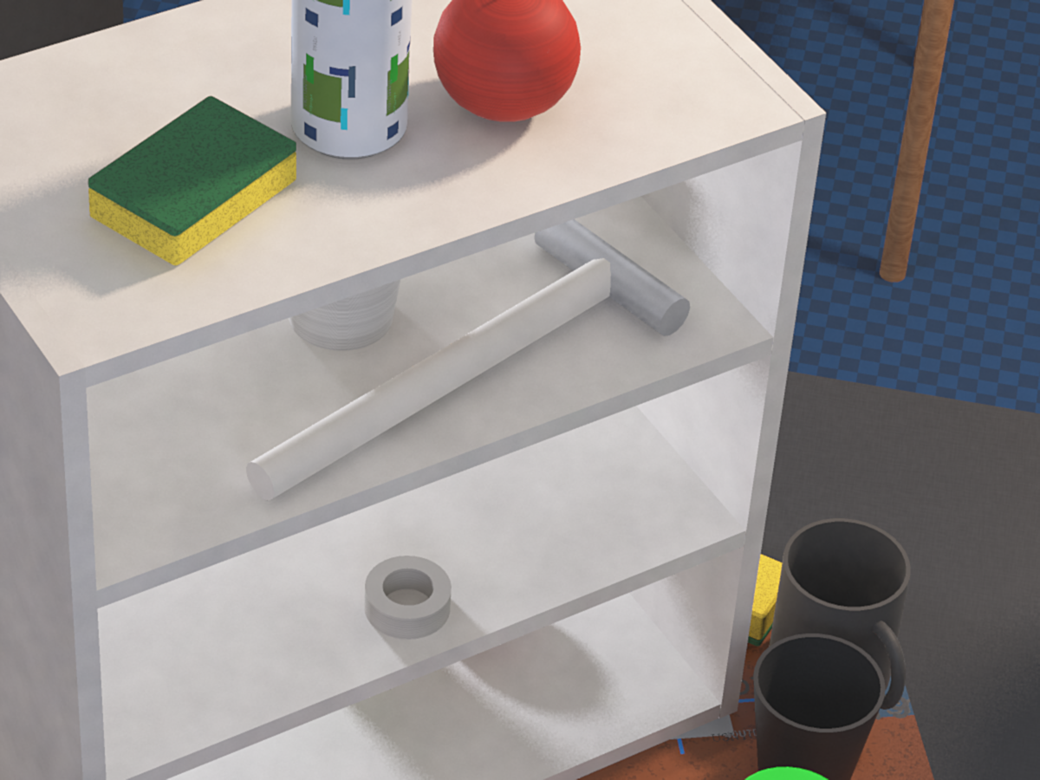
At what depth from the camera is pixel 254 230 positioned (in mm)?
1782

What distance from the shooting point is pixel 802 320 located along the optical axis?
3.456m

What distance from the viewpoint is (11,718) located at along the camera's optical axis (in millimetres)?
2010

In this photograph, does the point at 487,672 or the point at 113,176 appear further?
the point at 487,672

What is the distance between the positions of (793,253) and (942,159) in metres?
1.754

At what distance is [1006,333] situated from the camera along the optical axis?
3458 mm

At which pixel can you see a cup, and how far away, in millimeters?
(815, 705), 2196 millimeters

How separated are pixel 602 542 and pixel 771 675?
0.163m

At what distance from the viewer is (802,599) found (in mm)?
2185

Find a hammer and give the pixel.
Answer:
(478,353)

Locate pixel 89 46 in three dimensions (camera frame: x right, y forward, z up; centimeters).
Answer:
(-25.0, 189.5, 20.0)

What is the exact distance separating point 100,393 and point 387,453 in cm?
17.7

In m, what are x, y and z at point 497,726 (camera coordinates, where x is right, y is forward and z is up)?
(-0.015, 2.199, -0.227)

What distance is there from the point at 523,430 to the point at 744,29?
1.976 metres

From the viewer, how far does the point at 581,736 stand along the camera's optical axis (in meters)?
2.197

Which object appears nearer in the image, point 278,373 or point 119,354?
point 119,354

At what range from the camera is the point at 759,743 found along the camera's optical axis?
7.080 ft

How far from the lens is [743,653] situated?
2.199 meters

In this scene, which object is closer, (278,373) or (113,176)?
(113,176)
